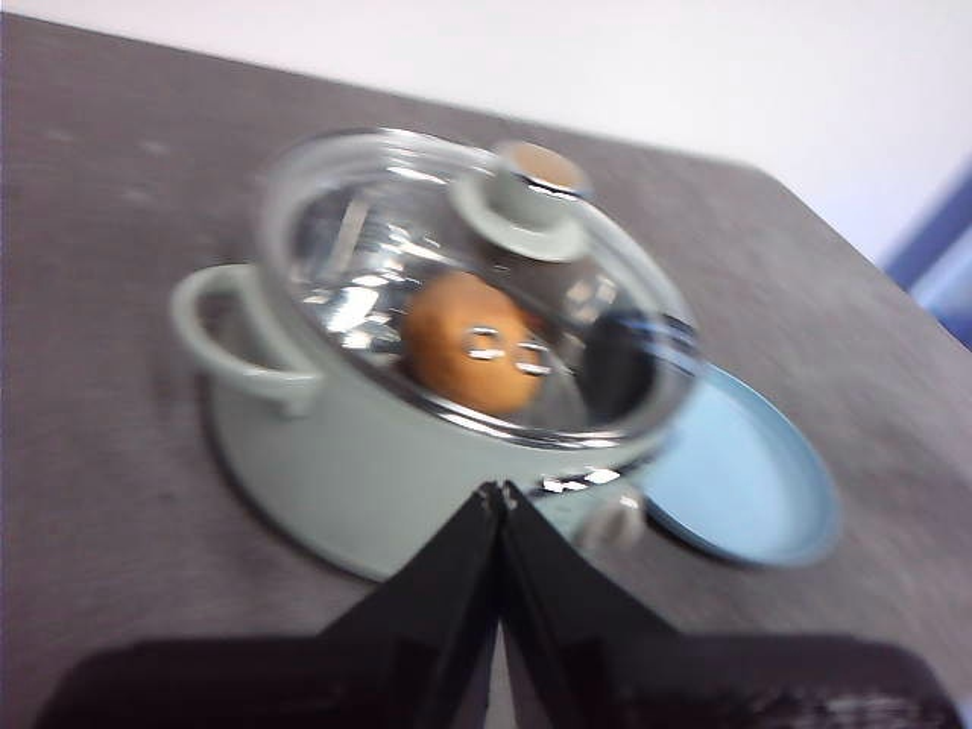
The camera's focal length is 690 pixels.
The real-world distance between the lid at pixel <463, 274> and the blue plate at pixel <740, 485> is approximately 27.2 cm.
The estimated length of the lid at pixel <463, 274> is 23.6 cm.
